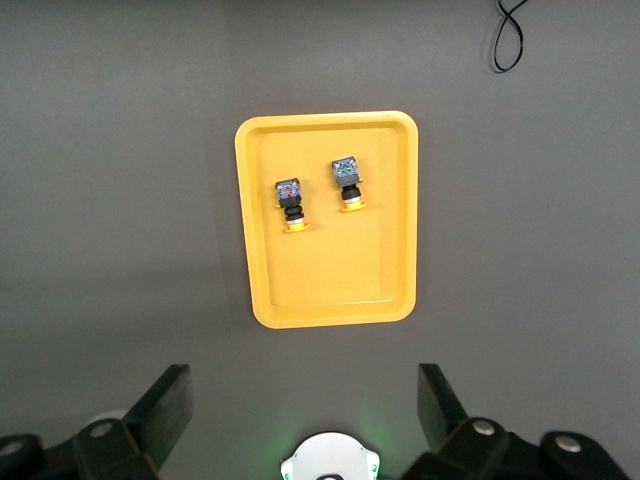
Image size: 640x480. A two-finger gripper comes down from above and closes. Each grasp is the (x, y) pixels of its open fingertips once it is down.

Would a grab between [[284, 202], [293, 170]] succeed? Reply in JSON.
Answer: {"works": false, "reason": "finger_hits_object"}

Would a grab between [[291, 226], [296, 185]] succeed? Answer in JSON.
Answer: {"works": false, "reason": "too_narrow"}

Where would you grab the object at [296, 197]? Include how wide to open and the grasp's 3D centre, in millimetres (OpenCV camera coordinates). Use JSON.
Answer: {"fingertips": [[276, 208], [309, 199]], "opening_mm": 54, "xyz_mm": [-47, -58, 604]}

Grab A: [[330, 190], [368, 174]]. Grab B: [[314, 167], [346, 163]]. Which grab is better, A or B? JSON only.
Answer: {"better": "A", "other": "finger_hits_object"}

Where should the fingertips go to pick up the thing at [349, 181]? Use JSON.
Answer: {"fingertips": [[331, 187], [366, 176]]}

